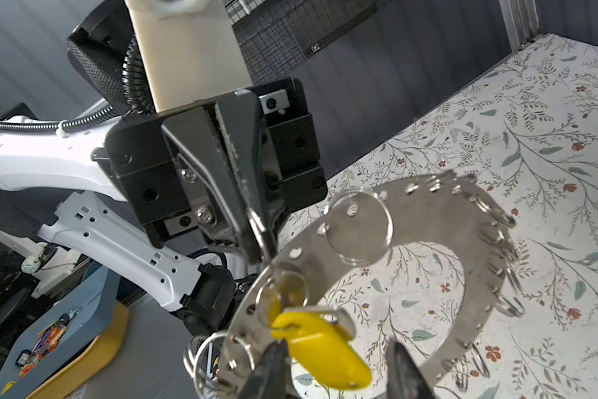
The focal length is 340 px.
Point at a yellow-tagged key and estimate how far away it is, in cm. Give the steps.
Pixel: (317, 340)
Opposite edges: (293, 308), (368, 384)
Span in the image = √((368 - 293)² + (384 - 308)²) = 107 px
Actual span ≈ 3.2 cm
Depth = focal length × actual span / span in the image = 340 × 3.2 / 107 = 10.2 cm
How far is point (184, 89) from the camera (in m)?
0.177
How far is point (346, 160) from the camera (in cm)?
83.9
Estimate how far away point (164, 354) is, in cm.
66.2
